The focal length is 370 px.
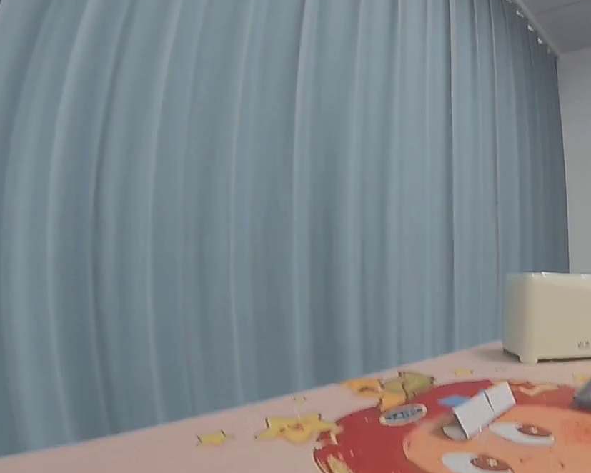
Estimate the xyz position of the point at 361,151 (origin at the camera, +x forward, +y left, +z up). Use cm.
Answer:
(123.4, -20.5, 28.2)

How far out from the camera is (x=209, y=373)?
3.017 feet

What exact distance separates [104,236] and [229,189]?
31.1 cm

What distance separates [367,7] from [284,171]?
75.4 centimetres

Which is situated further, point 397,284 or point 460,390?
point 397,284

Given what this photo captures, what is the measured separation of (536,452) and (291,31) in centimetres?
124.6

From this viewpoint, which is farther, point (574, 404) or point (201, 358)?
point (201, 358)

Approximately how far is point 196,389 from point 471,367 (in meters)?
0.668

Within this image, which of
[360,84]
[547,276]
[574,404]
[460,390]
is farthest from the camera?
[360,84]

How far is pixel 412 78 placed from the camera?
1.406 m

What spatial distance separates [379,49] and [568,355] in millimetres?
1229

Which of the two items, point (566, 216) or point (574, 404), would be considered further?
point (566, 216)

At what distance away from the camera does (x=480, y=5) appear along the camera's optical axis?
1.793m

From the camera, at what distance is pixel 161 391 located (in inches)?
33.00

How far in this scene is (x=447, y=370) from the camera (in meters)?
0.523

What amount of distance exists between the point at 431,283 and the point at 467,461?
1196mm

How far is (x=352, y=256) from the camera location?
3.803 ft

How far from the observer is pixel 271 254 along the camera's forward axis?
104.0 cm

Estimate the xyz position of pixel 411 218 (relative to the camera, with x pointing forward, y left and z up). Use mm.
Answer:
(1328, -413, 75)

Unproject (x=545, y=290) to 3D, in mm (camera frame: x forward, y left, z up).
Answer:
(516, -407, -77)

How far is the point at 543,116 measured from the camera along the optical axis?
2.168 m

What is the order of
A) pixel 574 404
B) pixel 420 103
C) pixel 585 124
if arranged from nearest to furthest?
pixel 574 404 < pixel 420 103 < pixel 585 124

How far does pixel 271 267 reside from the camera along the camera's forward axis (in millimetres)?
1035
